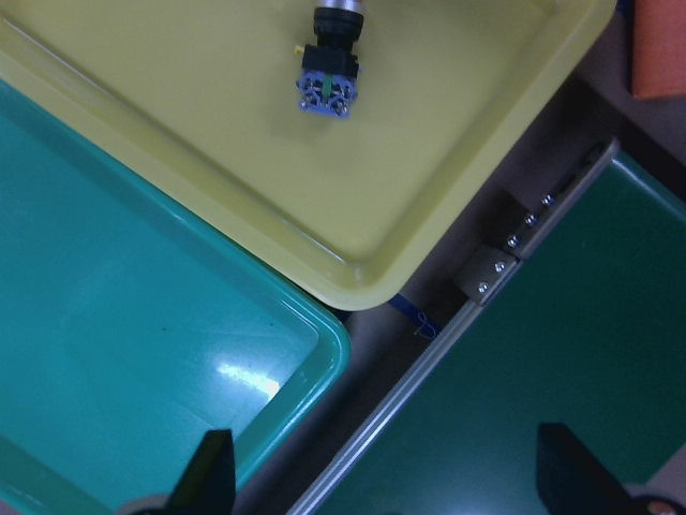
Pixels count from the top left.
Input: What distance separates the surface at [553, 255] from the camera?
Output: ~10.5 inches.
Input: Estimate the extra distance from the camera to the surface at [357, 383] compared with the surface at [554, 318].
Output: ~3.1 inches.
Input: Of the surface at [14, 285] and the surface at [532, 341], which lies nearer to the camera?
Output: The surface at [532, 341].
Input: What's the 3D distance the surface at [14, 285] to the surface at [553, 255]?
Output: ~13.5 inches.
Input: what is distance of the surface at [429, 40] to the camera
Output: ~12.1 inches.
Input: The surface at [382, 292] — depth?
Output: ~12.2 inches.
